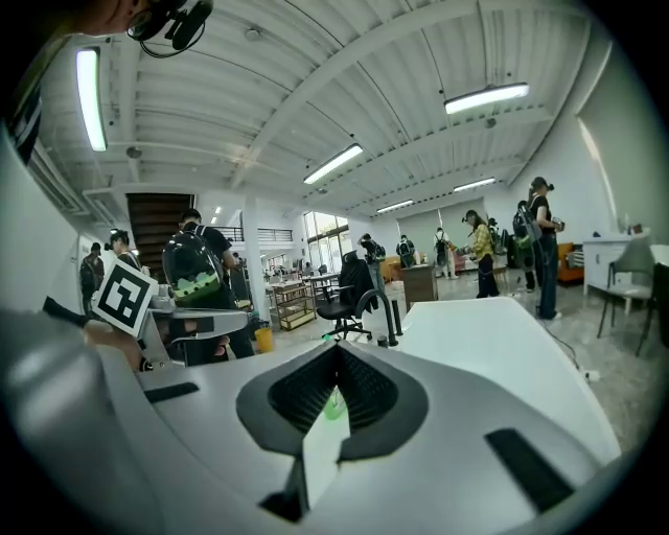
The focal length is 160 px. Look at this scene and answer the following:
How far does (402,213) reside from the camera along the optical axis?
4.677m

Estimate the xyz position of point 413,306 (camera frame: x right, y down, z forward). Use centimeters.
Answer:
(59.1, 32.5, 111.7)

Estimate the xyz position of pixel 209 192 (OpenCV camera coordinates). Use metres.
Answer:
(-2.348, -1.328, 2.299)

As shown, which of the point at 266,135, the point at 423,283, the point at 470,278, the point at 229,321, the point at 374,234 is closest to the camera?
the point at 229,321

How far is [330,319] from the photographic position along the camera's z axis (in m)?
1.725

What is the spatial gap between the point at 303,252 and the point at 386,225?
112.41 inches

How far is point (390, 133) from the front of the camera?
195.4 cm

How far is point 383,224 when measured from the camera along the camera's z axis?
5.047 meters

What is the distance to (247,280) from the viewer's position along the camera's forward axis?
3111mm

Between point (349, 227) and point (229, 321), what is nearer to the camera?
point (229, 321)

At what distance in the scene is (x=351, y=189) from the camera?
12.699ft

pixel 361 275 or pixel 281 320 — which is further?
pixel 281 320

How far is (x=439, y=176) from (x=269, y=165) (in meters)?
3.995

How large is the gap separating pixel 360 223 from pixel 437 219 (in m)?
2.440

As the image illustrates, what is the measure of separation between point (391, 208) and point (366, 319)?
3501mm

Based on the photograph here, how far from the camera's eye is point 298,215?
16.608ft

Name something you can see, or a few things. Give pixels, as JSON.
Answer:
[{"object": "green bottle", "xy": [332, 404]}]

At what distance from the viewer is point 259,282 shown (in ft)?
9.305
